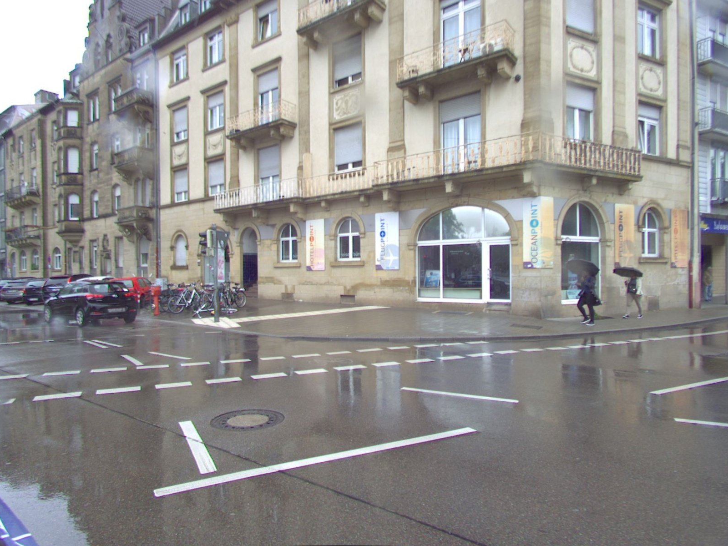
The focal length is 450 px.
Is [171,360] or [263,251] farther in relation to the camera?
[171,360]

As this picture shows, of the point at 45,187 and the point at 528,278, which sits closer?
the point at 528,278

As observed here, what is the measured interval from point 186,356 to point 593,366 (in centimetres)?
2099

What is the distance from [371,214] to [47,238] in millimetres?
35299

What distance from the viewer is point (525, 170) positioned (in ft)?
45.8

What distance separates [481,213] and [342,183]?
6247 mm

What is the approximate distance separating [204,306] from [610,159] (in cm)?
1485

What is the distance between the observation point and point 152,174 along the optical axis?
2845 centimetres

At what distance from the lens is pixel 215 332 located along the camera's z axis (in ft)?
41.7

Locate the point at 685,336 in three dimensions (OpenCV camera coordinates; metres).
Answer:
(12.56, 2.41, 18.32)

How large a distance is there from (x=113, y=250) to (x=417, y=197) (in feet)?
80.9

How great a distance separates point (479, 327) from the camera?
15.8m

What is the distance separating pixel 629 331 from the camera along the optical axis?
13342 millimetres

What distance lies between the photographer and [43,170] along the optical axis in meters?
38.9

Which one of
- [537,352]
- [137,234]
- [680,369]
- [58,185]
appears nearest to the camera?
[537,352]

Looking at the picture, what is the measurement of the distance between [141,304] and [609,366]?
15.8 meters

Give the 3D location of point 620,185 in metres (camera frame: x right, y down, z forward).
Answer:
(8.98, -2.98, 16.33)

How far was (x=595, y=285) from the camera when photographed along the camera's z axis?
13689mm

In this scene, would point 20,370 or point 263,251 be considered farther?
point 263,251

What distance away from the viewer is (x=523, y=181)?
14.8 m

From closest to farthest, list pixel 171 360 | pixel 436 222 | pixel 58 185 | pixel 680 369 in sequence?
pixel 436 222
pixel 680 369
pixel 171 360
pixel 58 185

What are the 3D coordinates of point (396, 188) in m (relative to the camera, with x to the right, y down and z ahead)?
(1.19, -3.06, 16.95)

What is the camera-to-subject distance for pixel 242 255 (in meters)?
23.5
